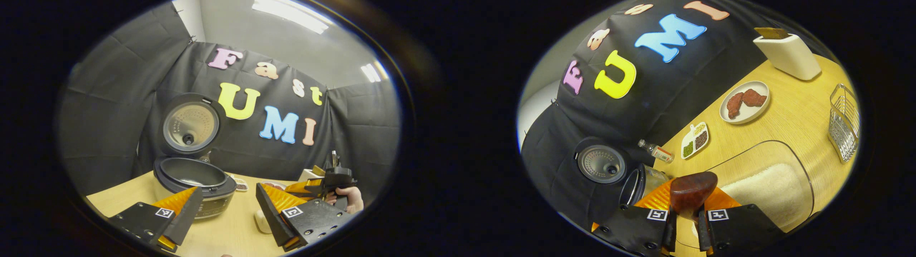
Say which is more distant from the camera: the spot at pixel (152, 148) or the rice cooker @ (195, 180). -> spot at pixel (152, 148)
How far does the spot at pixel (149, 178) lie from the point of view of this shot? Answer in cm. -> 37.7
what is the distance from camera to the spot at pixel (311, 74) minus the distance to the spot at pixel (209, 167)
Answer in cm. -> 93.8
